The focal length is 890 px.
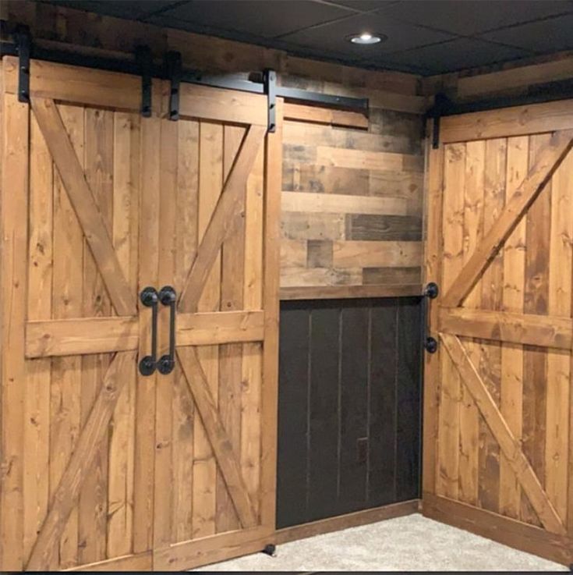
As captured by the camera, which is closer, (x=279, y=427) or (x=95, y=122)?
(x=95, y=122)

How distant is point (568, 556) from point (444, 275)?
1.54 meters

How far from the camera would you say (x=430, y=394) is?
493 centimetres

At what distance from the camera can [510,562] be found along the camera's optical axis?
14.0 ft

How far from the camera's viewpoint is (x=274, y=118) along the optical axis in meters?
4.21

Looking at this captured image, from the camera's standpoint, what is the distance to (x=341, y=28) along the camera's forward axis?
3.92m

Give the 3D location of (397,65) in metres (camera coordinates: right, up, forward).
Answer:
(0.57, 1.15, 4.62)

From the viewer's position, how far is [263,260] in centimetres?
425

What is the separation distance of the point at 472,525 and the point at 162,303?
2.06 m

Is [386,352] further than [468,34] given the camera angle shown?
Yes

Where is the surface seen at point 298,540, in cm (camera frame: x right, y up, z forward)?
(6, -126, 447)

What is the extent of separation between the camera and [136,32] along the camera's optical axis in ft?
12.6

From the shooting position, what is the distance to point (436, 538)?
457 centimetres

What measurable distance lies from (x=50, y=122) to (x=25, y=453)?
4.37 feet

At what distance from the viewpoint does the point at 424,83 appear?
4.91 m

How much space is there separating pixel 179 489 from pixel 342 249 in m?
1.46

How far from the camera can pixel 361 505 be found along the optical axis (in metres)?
4.76

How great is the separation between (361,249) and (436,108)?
35.0 inches

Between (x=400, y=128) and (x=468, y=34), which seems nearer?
(x=468, y=34)

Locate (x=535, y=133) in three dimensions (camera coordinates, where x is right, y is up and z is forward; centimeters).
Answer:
(121, 75, 435)

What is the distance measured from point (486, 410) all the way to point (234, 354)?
1387 mm
